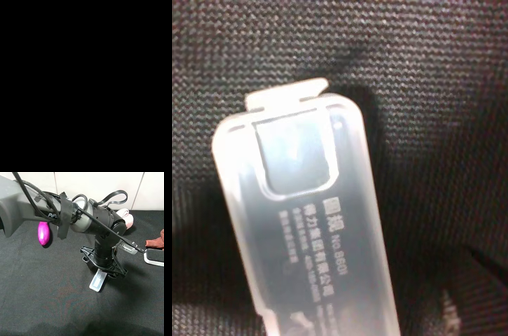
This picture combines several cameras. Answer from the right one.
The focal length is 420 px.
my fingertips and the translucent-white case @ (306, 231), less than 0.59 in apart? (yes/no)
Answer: no
